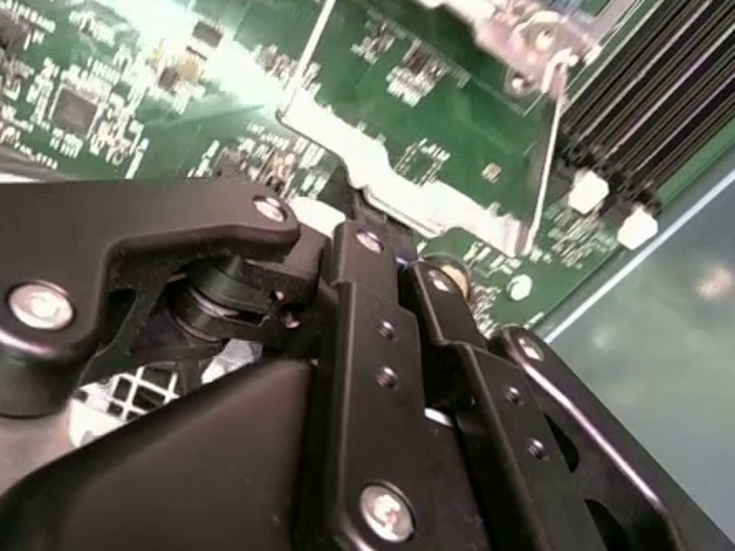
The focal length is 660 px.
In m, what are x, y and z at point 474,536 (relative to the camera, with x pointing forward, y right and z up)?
(0.081, 0.013, -0.033)

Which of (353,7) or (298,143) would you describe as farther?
(298,143)

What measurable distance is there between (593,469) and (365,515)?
0.061 m

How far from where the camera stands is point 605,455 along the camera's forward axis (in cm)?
11.2

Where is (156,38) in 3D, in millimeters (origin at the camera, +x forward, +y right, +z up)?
(175, -57, 63)

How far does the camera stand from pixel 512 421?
9.5cm

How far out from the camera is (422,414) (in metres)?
0.087

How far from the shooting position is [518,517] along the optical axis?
0.080 metres

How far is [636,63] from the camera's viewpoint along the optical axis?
18.1cm

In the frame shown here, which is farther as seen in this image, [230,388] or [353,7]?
[353,7]

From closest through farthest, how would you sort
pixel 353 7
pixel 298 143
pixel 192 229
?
pixel 192 229, pixel 353 7, pixel 298 143

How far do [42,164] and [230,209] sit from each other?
109 mm

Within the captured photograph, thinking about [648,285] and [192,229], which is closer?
[192,229]

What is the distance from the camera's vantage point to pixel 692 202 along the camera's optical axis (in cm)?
20.1

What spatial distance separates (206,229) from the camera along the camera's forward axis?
4.06 inches

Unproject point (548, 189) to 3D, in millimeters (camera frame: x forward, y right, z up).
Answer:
(204, 54, 26)

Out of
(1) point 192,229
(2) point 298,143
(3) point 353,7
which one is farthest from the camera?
(2) point 298,143

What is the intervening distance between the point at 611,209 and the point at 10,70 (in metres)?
0.172

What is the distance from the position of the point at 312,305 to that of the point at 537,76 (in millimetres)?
100

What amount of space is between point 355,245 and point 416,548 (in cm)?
7.1

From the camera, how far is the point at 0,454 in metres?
0.066

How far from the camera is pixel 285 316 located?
0.405 feet

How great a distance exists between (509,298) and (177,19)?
0.136 metres
